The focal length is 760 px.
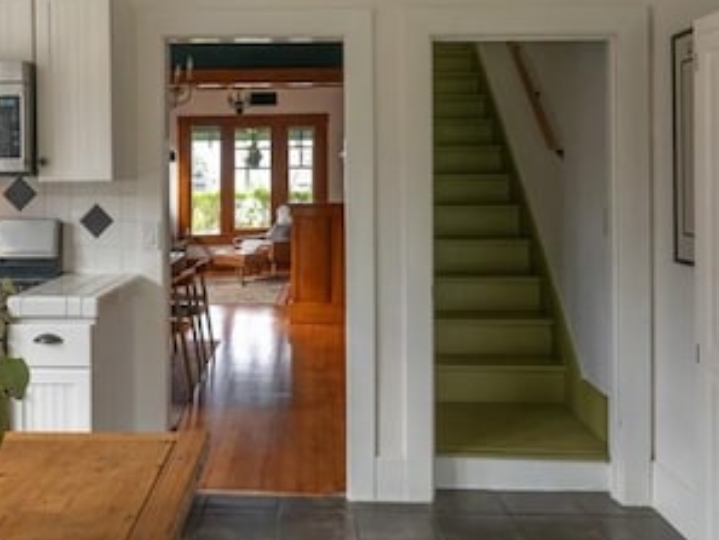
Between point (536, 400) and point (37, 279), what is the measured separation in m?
2.70

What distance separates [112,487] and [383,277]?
7.30 feet

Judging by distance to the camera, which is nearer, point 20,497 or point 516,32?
point 20,497

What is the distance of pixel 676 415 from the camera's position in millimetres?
3370

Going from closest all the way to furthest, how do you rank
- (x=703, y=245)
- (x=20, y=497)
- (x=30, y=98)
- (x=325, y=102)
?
(x=20, y=497), (x=703, y=245), (x=30, y=98), (x=325, y=102)

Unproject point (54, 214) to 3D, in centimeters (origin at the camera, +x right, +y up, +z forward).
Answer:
(-135, 24, 315)

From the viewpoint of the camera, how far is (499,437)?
12.5 feet

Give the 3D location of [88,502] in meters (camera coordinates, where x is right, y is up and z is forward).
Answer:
(-0.41, -0.35, 1.11)

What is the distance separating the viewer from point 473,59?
5.81 m

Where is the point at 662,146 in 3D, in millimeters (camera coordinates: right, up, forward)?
(1201, 519, 3349)

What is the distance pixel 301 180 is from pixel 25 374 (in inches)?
424

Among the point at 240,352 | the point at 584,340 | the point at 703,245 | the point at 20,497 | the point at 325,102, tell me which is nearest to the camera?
the point at 20,497

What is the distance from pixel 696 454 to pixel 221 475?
193 cm

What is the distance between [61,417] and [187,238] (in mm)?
7557

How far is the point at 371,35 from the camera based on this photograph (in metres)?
3.23

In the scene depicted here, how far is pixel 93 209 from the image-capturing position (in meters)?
3.18

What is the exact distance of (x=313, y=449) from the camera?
3981mm

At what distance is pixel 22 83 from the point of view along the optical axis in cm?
270

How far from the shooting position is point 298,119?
11363 mm

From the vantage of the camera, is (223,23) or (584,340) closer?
(223,23)

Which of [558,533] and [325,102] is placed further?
[325,102]

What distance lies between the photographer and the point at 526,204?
498cm

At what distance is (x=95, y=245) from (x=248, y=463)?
1317 millimetres
